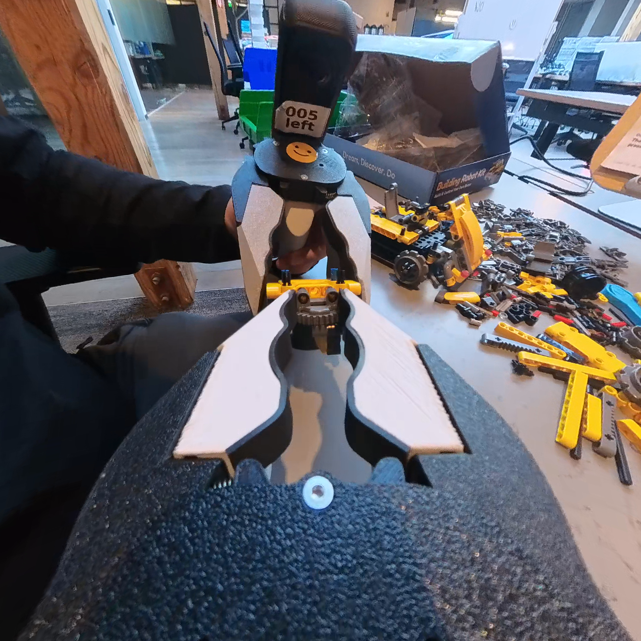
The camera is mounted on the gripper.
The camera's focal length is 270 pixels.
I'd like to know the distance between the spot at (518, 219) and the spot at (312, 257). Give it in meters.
0.365 m
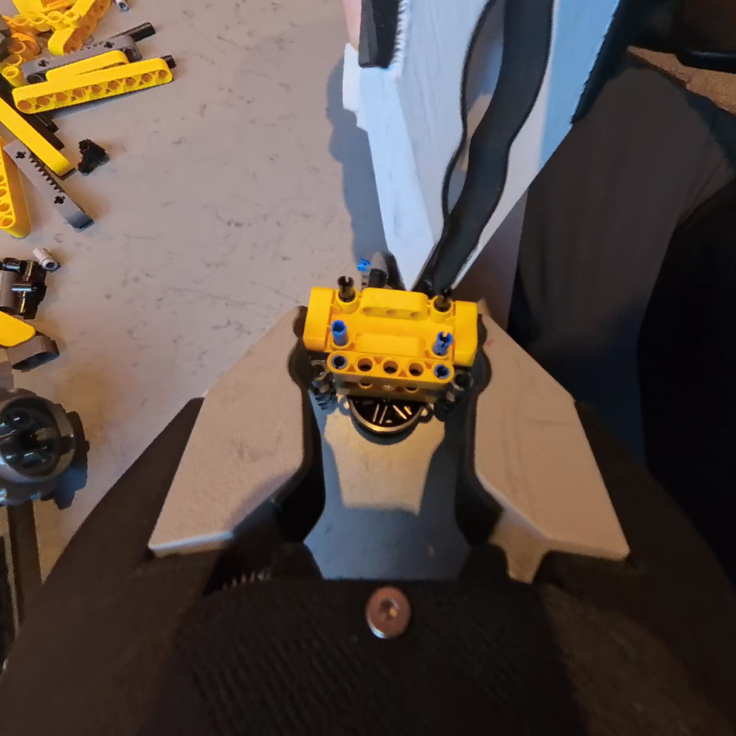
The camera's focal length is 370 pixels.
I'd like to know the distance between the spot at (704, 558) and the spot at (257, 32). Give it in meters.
0.289 m
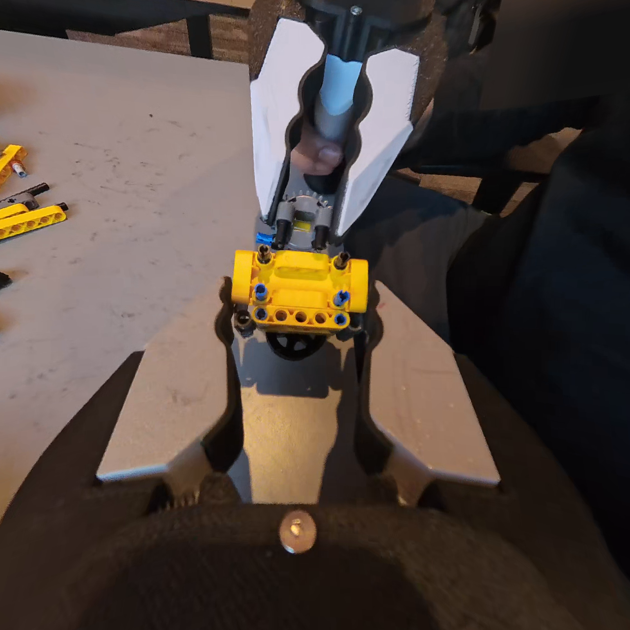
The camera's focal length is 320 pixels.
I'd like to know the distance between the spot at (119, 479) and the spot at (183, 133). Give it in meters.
0.305 m
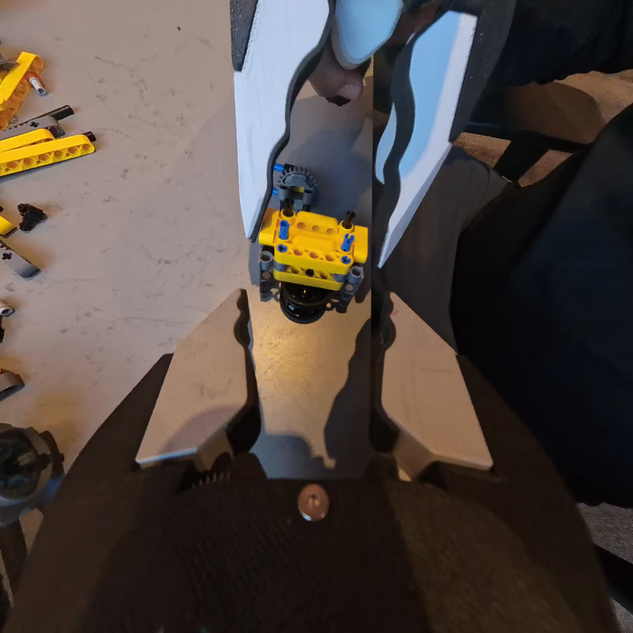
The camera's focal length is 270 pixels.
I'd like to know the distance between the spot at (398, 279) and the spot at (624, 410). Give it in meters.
0.199 m
